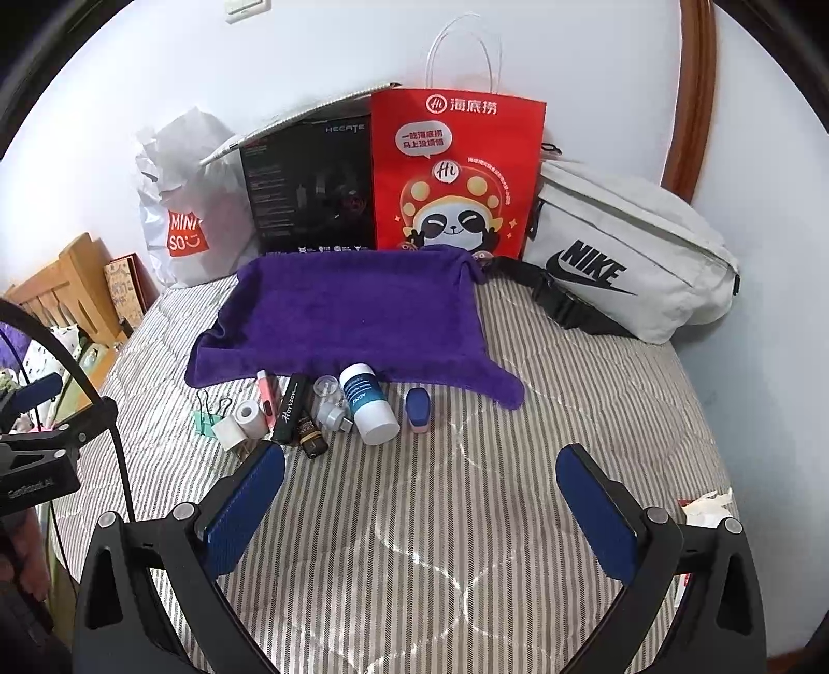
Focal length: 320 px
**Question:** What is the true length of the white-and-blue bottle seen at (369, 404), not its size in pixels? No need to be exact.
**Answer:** about 80 millimetres

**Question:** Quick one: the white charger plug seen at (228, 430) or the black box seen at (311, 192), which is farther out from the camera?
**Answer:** the black box

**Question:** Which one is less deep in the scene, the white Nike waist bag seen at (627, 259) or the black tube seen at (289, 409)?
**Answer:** the black tube

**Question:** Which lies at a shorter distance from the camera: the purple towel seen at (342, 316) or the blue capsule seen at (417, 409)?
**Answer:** the blue capsule

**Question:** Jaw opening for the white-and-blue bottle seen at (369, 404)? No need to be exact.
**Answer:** about 36 millimetres

